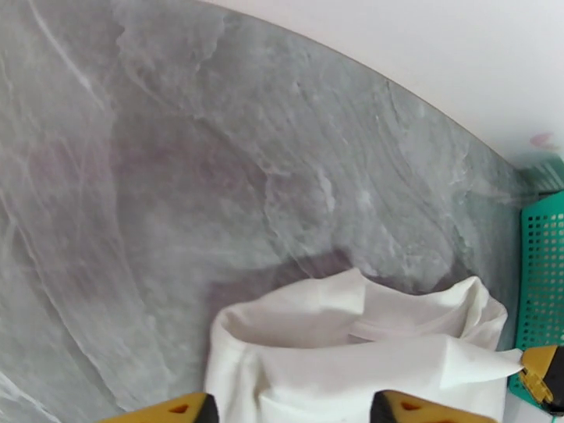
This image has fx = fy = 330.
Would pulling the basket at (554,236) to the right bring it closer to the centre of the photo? no
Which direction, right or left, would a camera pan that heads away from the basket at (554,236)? left
